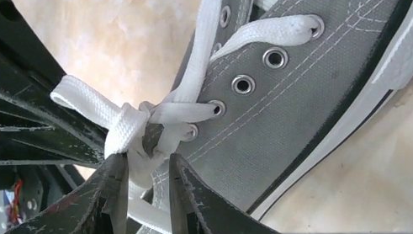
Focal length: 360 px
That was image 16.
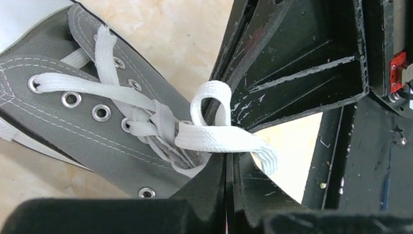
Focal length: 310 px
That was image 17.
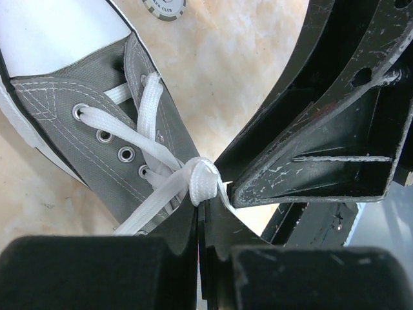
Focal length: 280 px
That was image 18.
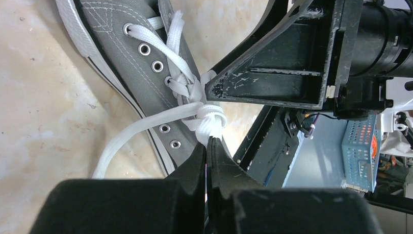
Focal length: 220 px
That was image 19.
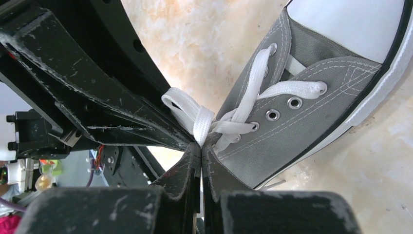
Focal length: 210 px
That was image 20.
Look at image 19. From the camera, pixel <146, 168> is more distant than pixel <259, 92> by 58 millimeters.
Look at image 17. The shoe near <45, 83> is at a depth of 153 millimeters.
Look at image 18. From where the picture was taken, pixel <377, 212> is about 485 millimeters away.
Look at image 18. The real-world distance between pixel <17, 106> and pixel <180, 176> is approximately 87 millimeters.
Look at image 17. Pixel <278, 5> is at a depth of 105 millimeters.
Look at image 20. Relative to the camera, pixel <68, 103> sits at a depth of 126 millimeters.
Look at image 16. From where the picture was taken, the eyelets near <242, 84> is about 152 millimeters away.
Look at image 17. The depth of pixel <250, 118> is 145 millimeters.
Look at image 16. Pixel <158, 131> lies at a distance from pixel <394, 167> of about 98 millimeters.
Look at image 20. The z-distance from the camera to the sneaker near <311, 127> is 141 millimeters.
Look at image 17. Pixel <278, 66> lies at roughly 132 millimeters from the camera.
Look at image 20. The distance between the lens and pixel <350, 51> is 119 millimeters.
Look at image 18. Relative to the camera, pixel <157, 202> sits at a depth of 141 millimeters.
